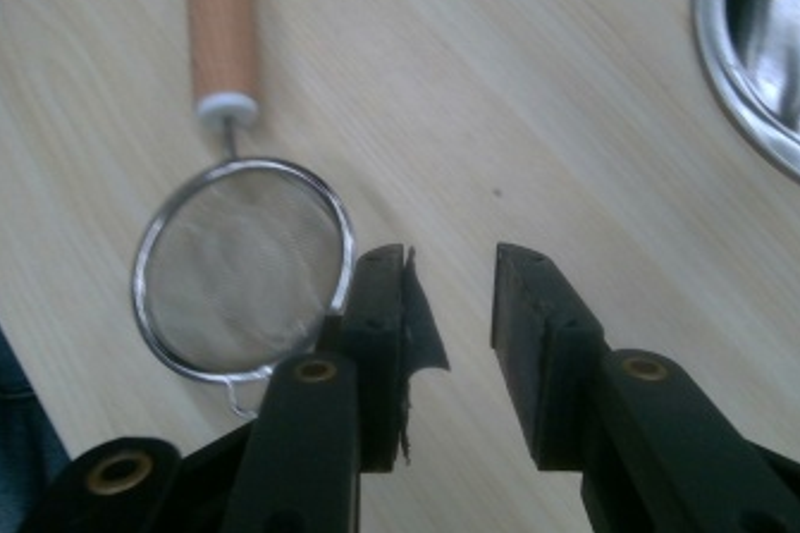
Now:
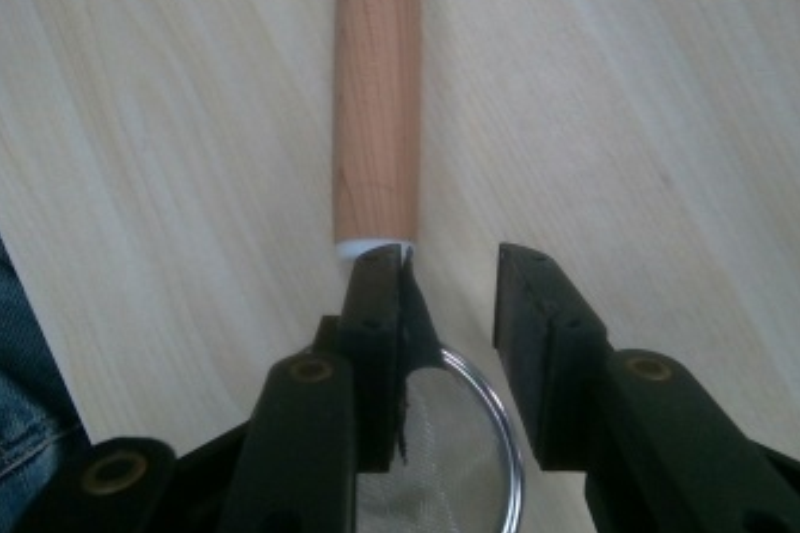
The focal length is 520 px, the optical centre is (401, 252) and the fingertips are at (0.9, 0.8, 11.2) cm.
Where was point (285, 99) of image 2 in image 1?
[161, 50]
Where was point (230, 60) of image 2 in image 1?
[116, 31]
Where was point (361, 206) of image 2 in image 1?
[208, 74]
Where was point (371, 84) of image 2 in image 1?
[209, 2]
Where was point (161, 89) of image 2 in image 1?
[63, 60]
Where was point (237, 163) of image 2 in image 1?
[126, 99]
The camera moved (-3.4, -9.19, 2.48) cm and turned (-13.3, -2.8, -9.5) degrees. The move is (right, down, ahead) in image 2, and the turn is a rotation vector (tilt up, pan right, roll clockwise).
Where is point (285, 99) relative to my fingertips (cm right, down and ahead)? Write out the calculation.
Same point in image 1: (161, 50)
Lens distortion: small
Without the rotation = (161, 50) rotated by (13.3, 2.8, 9.5) degrees = (212, -141)
Disparity in y = -141 - 99 = -240 px
Pixels from centre = -141 - 252 = -393 px
Depth = (focal length · move down - pixels from centre · move ahead) / disparity = (520 · (-9.19) - (-393) · 2.48) / (-240) = (-4778.8 - (-974.64)) / (-240) = -3804.16 / (-240) = 15.9 cm
Right of the camera = (x - centre x) · depth / focal length = (285 - 401) · 15.9 / 520 = -3.5 cm
Down from the camera = (y - centre y) · depth / focal length = (99 - 252) · 15.9 / 520 = -4.7 cm
From the fingertips = (right, down, depth) - fingertips = (-3.5, -4.7, 15.9) - (0.9, 0.8, 11.2) = (-4.4, -5.5, 4.7) cm
If I closed now, would that point be between the fingertips? no
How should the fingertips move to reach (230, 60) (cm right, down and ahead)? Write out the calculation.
Same point in image 1: (116, 31)
Lens distortion: small
Without the rotation = (116, 31) rotated by (13.3, 2.8, 9.5) degrees = (164, -172)
Disparity in y = -172 - 60 = -232 px
Pixels from centre = -172 - 252 = -424 px
Depth = (focal length · move down - pixels from centre · move ahead) / disparity = (520 · (-9.19) - (-424) · 2.48) / (-232) = (-4778.8 - (-1051.52)) / (-232) = -3727.28 / (-232) = 16.1 cm
Right of the camera = (x - centre x) · depth / focal length = (230 - 401) · 16.1 / 520 = -5.3 cm
Down from the camera = (y - centre y) · depth / focal length = (60 - 252) · 16.1 / 520 = -5.9 cm
From the fingertips = (right, down, depth) - fingertips = (-5.3, -5.9, 16.1) - (0.9, 0.8, 11.2) = (-6.2, -6.7, 4.9) cm
If I closed now, would that point be between the fingertips? no
